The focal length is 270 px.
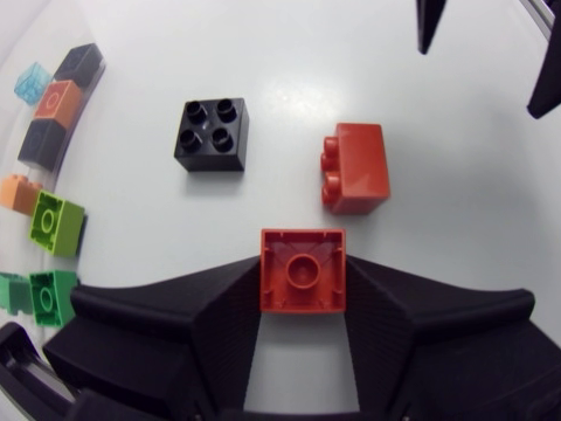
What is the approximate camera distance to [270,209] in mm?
126

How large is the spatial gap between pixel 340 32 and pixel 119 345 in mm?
201

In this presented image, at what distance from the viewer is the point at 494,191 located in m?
0.12

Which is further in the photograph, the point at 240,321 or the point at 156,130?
the point at 156,130

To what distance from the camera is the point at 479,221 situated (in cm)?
11.8

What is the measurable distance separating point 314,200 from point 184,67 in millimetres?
125

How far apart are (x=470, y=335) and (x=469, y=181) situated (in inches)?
4.83

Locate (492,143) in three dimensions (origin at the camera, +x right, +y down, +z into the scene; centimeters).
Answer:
(13.7, -4.2, 12.8)

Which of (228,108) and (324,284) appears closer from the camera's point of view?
(324,284)

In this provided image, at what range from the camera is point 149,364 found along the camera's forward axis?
3.5 cm

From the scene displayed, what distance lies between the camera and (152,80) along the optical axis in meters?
0.15

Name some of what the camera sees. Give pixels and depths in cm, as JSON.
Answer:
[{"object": "black brick", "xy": [212, 133], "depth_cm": 11.3}, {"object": "red brick", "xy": [303, 269], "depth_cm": 10.0}]

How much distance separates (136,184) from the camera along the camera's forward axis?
0.13m

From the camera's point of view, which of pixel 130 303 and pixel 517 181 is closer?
pixel 130 303

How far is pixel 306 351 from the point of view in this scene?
11.0 centimetres

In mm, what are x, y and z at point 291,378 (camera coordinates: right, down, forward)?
(4, 80, 107)

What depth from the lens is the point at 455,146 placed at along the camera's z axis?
128 mm

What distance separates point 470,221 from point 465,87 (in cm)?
9.9
